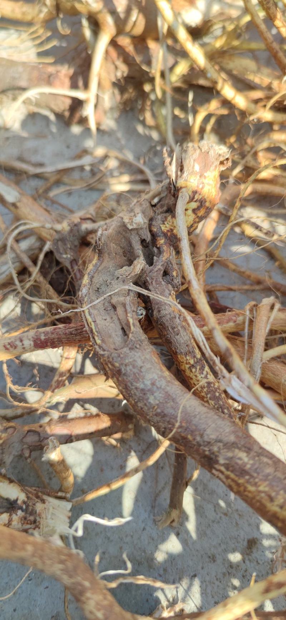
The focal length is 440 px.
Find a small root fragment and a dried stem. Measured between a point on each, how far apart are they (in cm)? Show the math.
Small root fragment: pixel (176, 492), depth ≈ 23.5 cm
Dried stem: pixel (123, 477), depth ≈ 21.9 cm
Difference in the image plane ≈ 3.1 cm
Depth difference = 23.5 - 21.9 = 1.6 cm
Total distance = √(difference in the image plane² + depth difference²) = √(3.1² + 1.6²) = 3.5 cm
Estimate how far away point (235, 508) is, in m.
0.248
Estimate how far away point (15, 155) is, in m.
0.322
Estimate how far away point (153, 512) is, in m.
0.245
